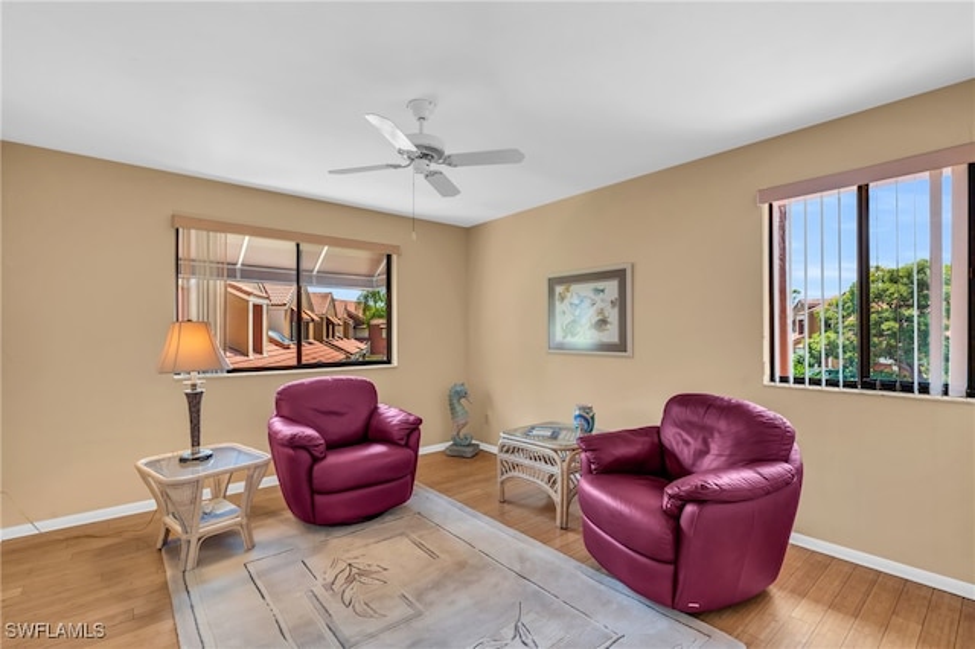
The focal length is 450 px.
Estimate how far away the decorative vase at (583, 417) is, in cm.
344.5
